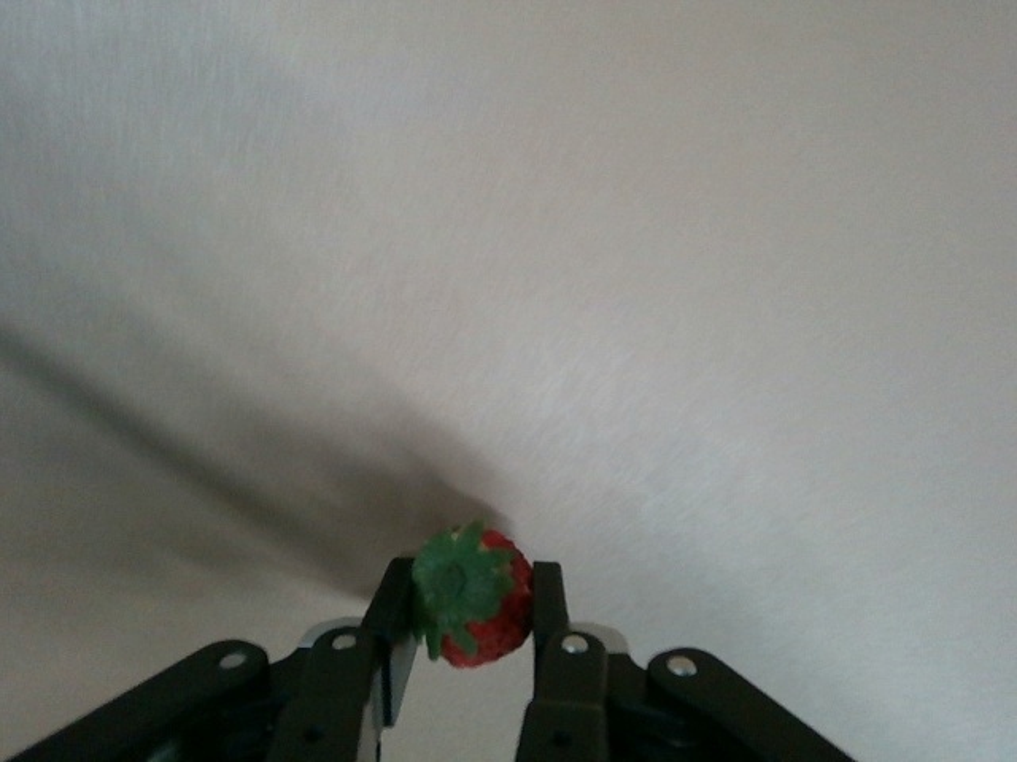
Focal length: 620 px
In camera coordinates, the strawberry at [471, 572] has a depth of 13.8 cm.
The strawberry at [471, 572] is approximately 2.6 cm in width.
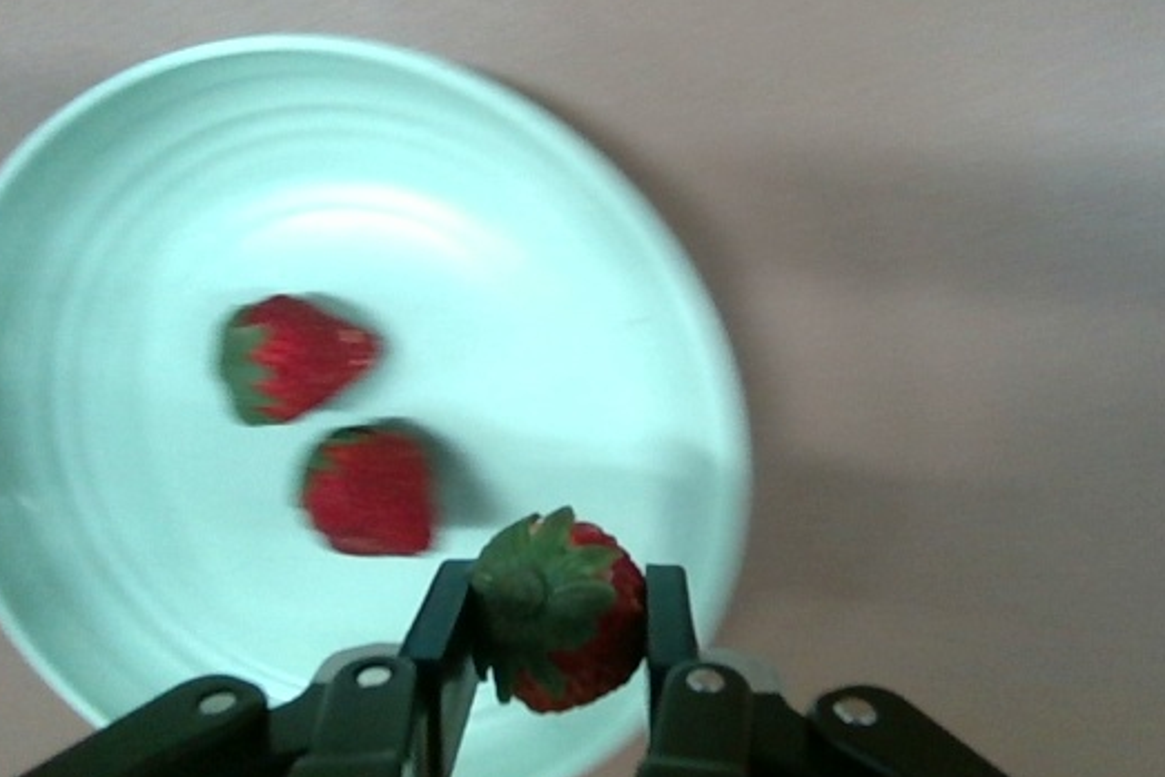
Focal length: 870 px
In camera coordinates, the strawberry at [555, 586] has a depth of 13.8 cm.
